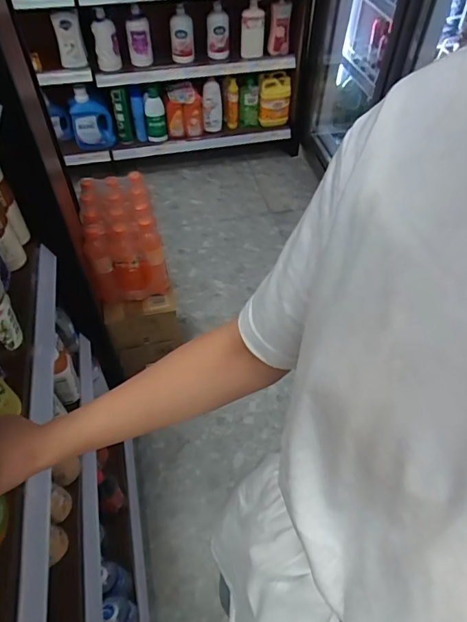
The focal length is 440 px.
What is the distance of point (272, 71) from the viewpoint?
82.33 inches

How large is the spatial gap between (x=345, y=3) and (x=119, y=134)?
1217 millimetres

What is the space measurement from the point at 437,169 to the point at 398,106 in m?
0.046

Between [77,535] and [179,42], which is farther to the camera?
[179,42]

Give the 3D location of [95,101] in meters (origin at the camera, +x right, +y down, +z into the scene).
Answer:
(-0.663, -1.005, 2.106)

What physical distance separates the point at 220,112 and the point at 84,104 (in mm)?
694

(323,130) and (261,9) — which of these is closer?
(261,9)

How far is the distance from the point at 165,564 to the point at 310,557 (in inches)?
44.13

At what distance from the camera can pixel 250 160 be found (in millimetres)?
2452

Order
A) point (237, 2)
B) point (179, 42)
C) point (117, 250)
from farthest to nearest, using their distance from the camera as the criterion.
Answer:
1. point (179, 42)
2. point (237, 2)
3. point (117, 250)

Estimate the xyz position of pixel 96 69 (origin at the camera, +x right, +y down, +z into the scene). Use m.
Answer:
(-0.610, -1.075, 1.958)

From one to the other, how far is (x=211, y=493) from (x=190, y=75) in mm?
1822

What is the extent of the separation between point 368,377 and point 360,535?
9.9cm

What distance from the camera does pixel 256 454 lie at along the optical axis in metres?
1.439

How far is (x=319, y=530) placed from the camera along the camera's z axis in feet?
0.911

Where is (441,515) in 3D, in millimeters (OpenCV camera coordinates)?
(91, 90, 194)

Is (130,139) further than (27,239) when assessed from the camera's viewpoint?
Yes

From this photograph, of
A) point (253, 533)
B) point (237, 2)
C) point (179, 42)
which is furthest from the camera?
point (179, 42)

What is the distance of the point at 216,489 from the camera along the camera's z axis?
1.345 meters

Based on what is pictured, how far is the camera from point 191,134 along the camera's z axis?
7.657 ft

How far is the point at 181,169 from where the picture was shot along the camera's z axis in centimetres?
241.2

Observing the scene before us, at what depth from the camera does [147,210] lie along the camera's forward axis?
1.081 meters

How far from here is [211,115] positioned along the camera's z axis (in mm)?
2310
